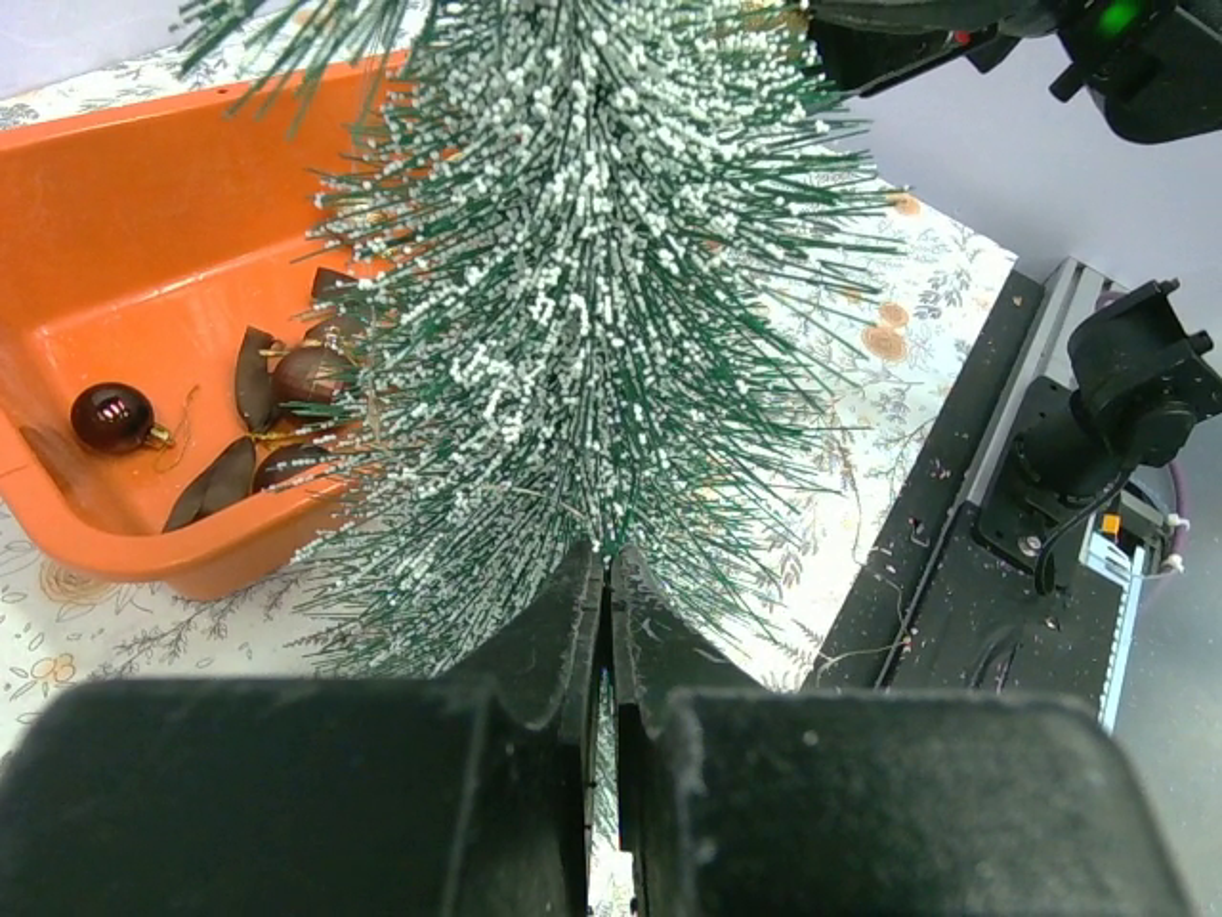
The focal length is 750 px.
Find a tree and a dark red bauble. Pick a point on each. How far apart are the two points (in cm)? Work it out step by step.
Tree: pixel (592, 201), depth ~ 11.2 cm
Dark red bauble: pixel (111, 415), depth ~ 38.3 cm
Difference in the image plane ~ 25.8 cm
Depth difference = 38.3 - 11.2 = 27.1 cm
Total distance = sqrt(difference in the image plane**2 + depth difference**2) = sqrt(25.8**2 + 27.1**2) = 37.4 cm
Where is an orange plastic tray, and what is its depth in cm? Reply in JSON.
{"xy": [159, 218], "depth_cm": 44.6}
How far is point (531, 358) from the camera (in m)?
0.124
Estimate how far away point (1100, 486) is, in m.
0.513
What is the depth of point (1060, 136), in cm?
68.4
